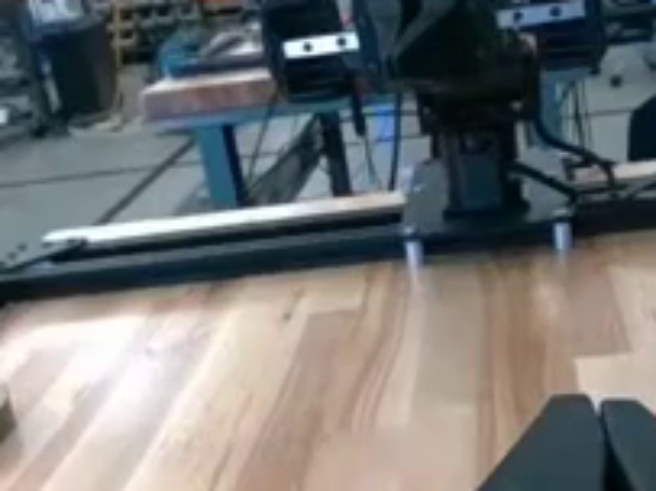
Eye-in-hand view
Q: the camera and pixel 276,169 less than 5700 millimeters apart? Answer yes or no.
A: Yes
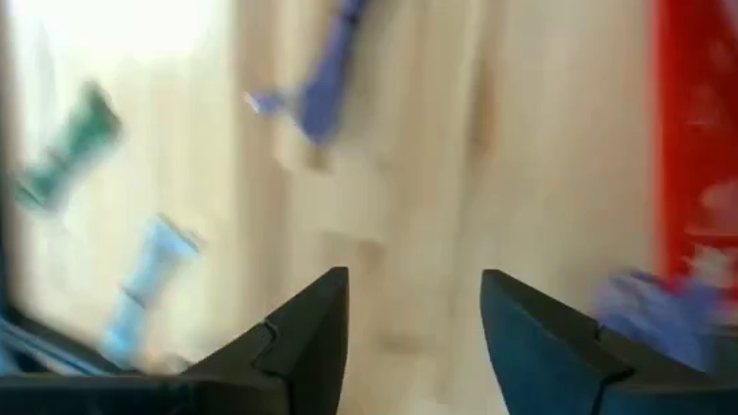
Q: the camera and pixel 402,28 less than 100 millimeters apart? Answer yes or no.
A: No
